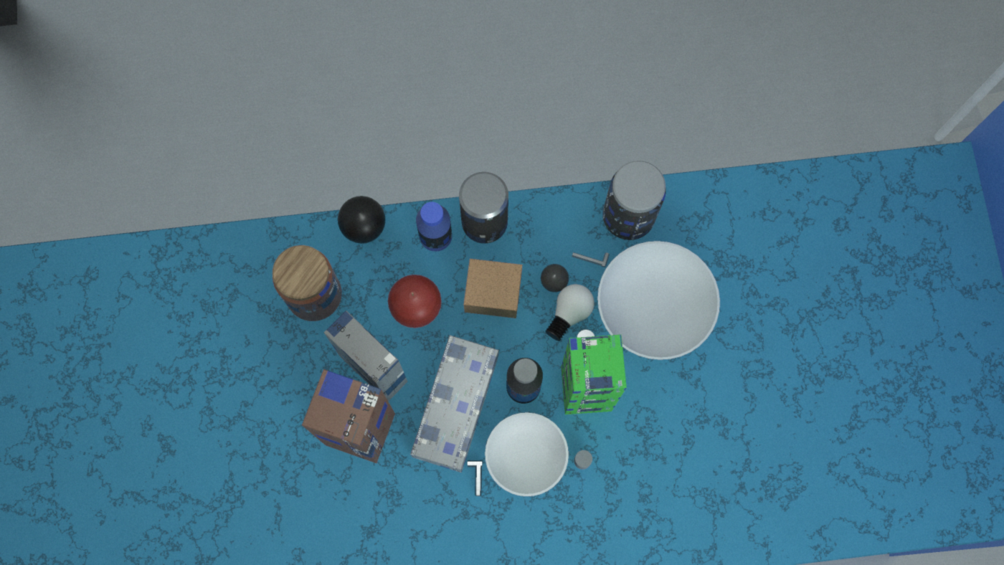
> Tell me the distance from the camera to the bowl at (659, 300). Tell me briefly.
Roughly 1.63 m.
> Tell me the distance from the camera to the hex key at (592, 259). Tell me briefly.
Roughly 1.65 m.
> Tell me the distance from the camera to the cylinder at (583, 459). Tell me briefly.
Roughly 1.55 m.
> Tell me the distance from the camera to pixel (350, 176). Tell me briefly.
Roughly 2.45 m.
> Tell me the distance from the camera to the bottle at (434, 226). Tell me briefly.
Roughly 1.57 m.
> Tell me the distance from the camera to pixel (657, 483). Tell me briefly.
Roughly 1.57 m.
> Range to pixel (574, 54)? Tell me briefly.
Somewhere near 2.52 m.
